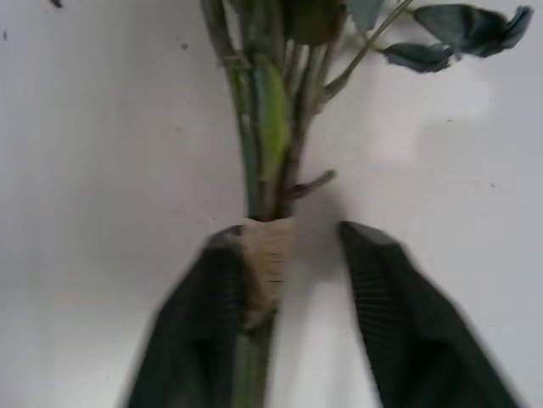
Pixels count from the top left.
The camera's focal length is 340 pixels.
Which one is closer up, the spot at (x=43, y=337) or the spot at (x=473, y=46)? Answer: The spot at (x=473, y=46).
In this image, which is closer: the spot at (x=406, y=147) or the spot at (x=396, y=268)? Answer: The spot at (x=396, y=268).
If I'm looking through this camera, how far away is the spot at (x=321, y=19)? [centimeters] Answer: 7.8 cm.
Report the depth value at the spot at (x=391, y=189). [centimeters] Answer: 10.5 cm.
